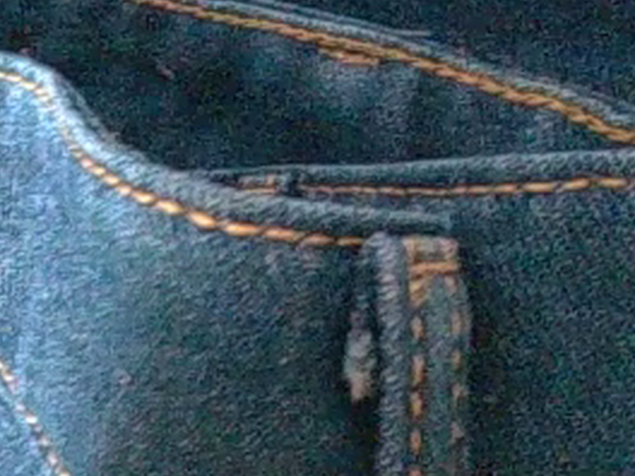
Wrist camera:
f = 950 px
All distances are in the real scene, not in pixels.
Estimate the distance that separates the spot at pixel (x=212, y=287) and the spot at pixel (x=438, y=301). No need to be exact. 2 centimetres
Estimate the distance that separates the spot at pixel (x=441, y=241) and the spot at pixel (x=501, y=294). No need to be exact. 1 centimetre
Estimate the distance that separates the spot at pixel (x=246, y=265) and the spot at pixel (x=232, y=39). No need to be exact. 6 centimetres
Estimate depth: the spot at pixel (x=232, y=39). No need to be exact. 13 centimetres
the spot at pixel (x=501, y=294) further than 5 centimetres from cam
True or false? True
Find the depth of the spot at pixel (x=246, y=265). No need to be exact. 9 centimetres
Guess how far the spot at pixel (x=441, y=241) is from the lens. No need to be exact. 9 centimetres
